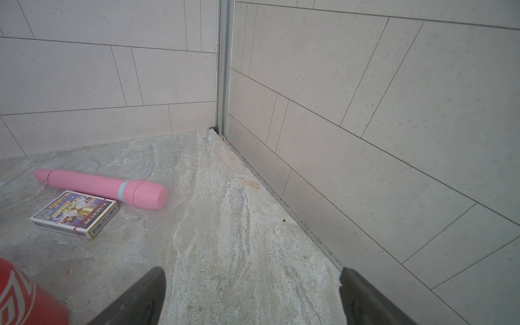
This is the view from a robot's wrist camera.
Input: lateral offset of the pink tube near <143, 194> from the gripper fingers, in m?
Output: left by 0.180 metres
Input: What's the remaining forward stroke to the pink tube near <143, 194>, in m?
Output: 0.189 metres
